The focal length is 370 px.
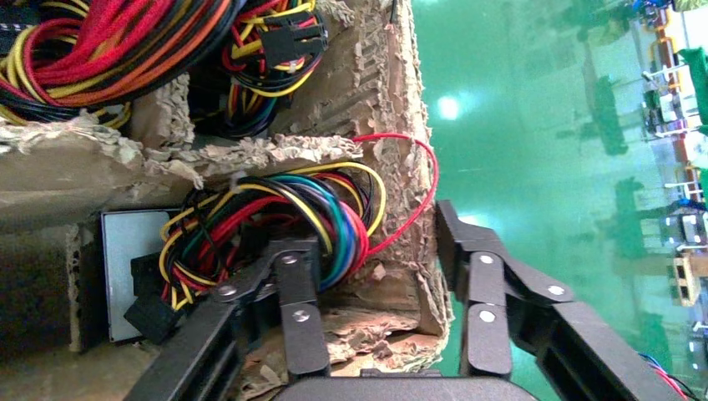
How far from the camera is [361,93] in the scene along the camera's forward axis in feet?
0.586

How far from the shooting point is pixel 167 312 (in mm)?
161

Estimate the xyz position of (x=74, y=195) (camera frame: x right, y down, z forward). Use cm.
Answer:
(-10.4, -0.3, 13.4)

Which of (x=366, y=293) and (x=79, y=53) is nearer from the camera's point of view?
(x=79, y=53)

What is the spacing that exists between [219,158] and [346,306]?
4.00 inches

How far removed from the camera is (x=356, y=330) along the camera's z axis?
0.149 m

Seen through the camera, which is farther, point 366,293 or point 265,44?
point 366,293

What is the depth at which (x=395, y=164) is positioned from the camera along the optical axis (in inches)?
6.60

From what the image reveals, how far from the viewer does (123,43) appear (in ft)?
0.343

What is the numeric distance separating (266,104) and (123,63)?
0.224 ft

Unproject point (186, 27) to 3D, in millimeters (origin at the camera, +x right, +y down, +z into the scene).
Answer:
(-47, -49, 100)

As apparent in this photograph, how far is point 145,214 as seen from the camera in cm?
17.9

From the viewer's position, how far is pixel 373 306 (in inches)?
7.03

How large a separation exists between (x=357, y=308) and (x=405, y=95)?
0.105 metres

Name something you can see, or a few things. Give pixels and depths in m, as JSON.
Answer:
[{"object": "power supply", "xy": [126, 276], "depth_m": 0.170}]

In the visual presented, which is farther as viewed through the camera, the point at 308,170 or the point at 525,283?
the point at 308,170

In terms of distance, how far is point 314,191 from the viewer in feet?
0.452
